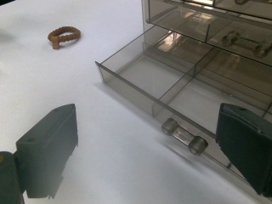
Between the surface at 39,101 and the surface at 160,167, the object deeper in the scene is the surface at 39,101.
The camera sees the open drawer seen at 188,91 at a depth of 19.0cm.
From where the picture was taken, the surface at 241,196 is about 12.5cm away.
